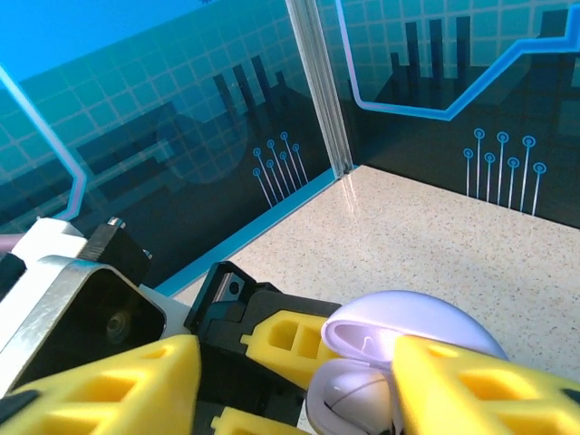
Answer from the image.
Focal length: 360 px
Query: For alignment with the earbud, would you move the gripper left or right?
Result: right
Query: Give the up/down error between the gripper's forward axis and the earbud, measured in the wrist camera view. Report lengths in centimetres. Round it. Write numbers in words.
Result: one centimetre down
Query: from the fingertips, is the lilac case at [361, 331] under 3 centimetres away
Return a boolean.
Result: true
